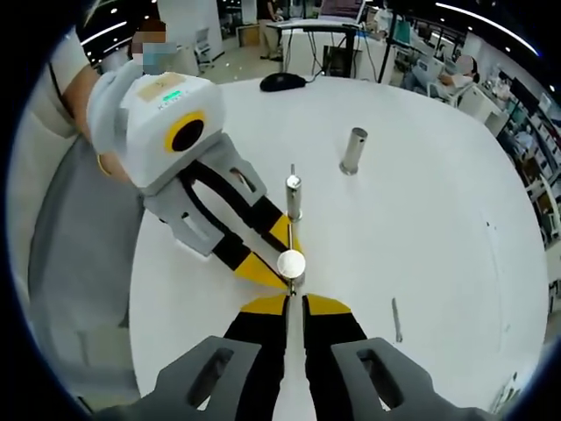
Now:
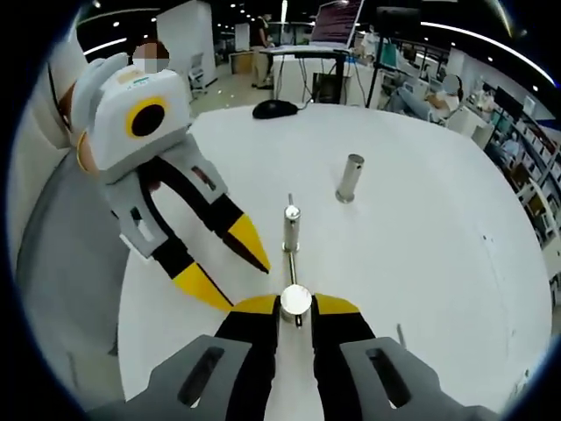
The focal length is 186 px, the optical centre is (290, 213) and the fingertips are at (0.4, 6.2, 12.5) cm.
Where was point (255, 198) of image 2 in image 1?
[261, 169]
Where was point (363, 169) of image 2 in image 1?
[366, 143]
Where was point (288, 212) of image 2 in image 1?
[290, 182]
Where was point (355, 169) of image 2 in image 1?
[358, 143]
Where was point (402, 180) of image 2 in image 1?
[408, 156]
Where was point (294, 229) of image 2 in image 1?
[296, 198]
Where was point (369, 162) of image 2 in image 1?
[373, 137]
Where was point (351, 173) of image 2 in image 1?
[354, 146]
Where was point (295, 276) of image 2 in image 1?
[294, 242]
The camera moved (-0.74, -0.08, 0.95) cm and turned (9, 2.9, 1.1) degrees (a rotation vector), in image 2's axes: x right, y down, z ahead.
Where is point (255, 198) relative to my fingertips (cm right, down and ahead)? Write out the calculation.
Same point in image 1: (261, 169)
Lens distortion: small
With the camera's turn undone = (261, 169) rotated by (-9, -2.9, -1.1) degrees = (252, 199)
Parallax in x = 252 - 255 = -3 px, too small to triangulate
Estimated depth: about 23.9 cm
Right of the camera = (x - centre x) * depth / focal length = (255 - 290) * 23.9 / 186 = -4.5 cm
Down from the camera = (y - centre y) * depth / focal length = (198 - 213) * 23.9 / 186 = -1.9 cm
Offset = (right, down, depth) - fingertips = (-4.5, -1.9, 23.9) - (0.4, 6.2, 12.5) = (-4.9, -8.1, 11.4) cm
Is that point where the fingertips would close? no
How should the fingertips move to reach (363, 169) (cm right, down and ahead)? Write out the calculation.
Same point in image 1: (366, 143)
Lens distortion: too large to triangulate
Estimated depth: about 28.4 cm
Right of the camera: about 12.1 cm
Down from the camera: about -7.2 cm
Offset = (right, down, depth) - fingertips = (12.1, -7.2, 28.4) - (0.4, 6.2, 12.5) = (11.7, -13.4, 15.9) cm
Is that point where the fingertips would close? no
